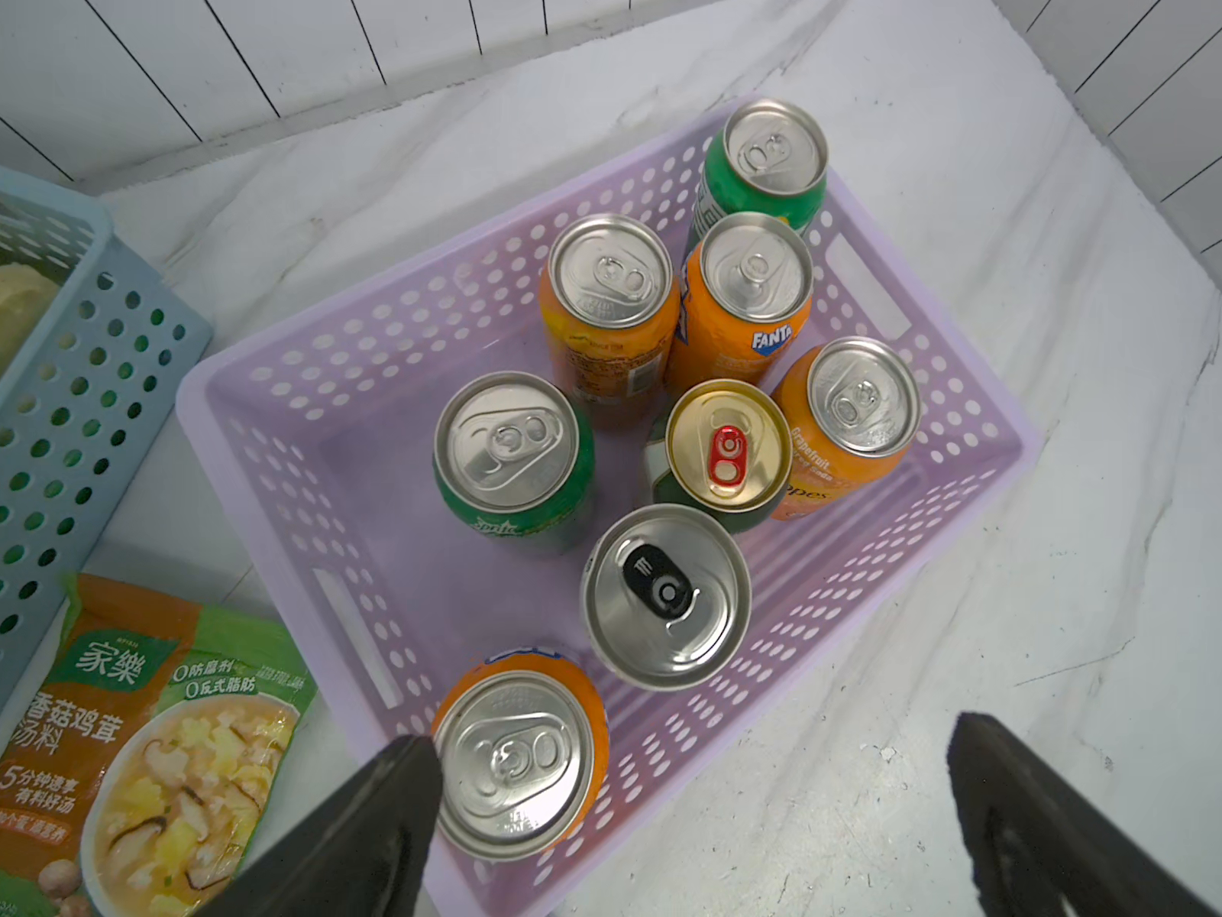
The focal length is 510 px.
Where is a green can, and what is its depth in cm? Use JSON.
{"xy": [764, 173], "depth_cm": 24.7}
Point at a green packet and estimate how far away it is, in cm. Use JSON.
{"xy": [112, 823], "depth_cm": 23.3}
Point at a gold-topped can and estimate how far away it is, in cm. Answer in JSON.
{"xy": [718, 450], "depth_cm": 20.9}
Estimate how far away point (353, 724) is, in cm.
19.5
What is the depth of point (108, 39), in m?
0.282
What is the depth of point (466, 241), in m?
0.252
